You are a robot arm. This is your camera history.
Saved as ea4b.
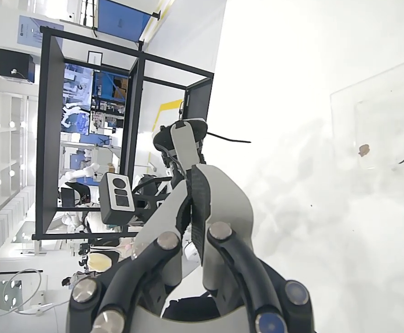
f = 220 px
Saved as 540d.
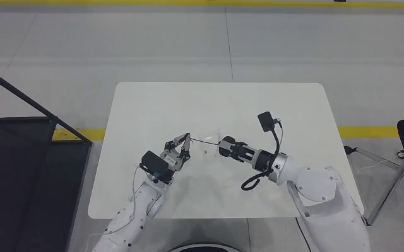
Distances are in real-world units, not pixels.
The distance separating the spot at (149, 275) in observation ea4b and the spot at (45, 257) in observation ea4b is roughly 519.3 centimeters.
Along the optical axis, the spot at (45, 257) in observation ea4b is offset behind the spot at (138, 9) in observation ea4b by 64.0 centimeters.
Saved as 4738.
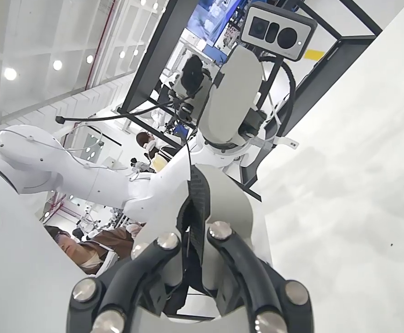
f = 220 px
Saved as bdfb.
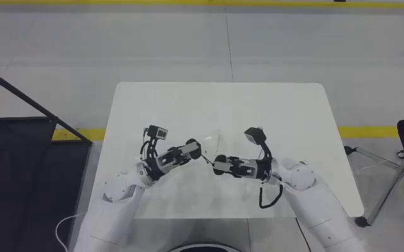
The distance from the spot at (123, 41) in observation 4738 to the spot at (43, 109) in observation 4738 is 238.0 centimeters.
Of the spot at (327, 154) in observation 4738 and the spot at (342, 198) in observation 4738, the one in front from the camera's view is the spot at (342, 198) in observation 4738.
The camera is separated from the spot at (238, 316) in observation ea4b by 6.2 centimeters.
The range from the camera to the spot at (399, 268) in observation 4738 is 19.8 centimeters.
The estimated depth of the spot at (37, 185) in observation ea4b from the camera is 76.3 centimeters.
